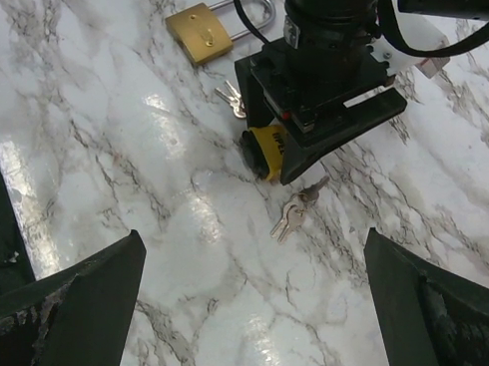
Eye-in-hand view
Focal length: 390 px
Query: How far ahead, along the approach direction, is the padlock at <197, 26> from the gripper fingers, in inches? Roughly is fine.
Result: Around 12 in forward.
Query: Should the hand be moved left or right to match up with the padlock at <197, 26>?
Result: Going by the photo, left.
